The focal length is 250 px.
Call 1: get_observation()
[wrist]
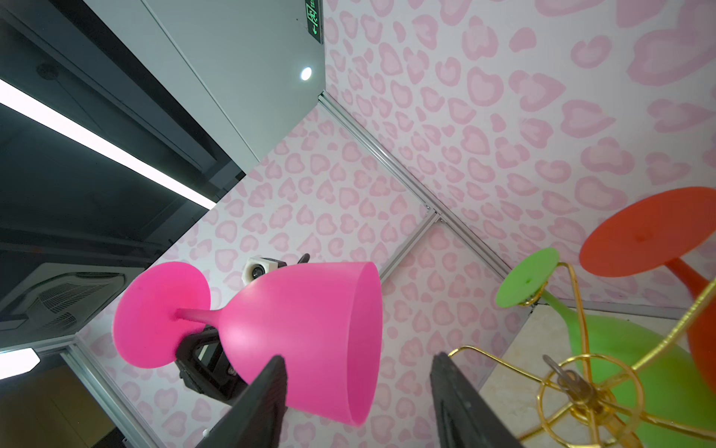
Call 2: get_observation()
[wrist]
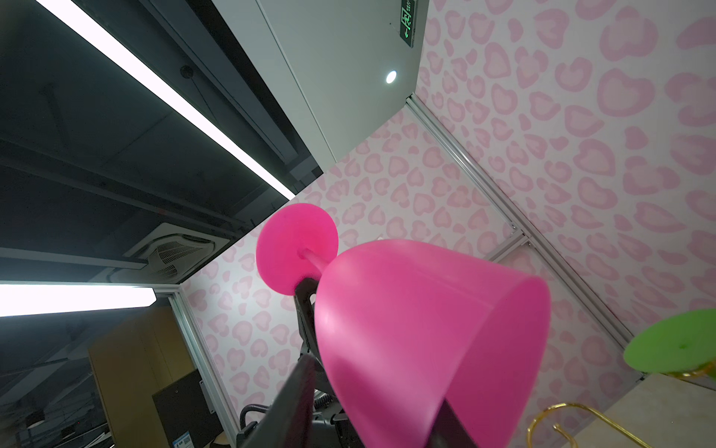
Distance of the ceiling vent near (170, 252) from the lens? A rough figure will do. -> 257 cm
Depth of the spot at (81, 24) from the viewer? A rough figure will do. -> 104 cm
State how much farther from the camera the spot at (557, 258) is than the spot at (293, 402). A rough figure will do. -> 63 cm
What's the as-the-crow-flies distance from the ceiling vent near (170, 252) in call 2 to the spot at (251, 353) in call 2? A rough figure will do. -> 236 cm
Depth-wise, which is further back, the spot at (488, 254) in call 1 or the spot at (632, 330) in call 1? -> the spot at (488, 254) in call 1
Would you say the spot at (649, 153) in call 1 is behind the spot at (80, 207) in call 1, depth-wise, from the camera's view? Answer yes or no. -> no
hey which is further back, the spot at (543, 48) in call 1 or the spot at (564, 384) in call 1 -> the spot at (543, 48) in call 1
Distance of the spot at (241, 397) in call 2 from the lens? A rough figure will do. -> 78 cm
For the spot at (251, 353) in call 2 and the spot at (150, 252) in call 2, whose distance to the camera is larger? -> the spot at (150, 252) in call 2
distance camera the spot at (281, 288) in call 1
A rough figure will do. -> 15 cm
